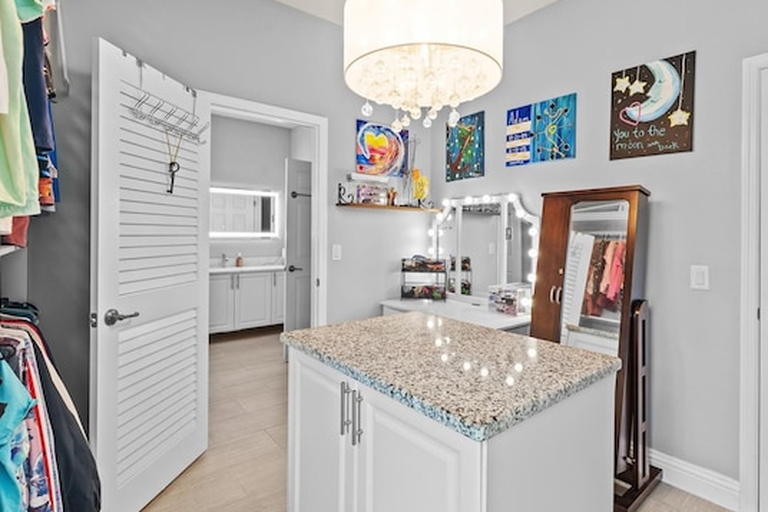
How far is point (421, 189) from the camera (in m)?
3.596
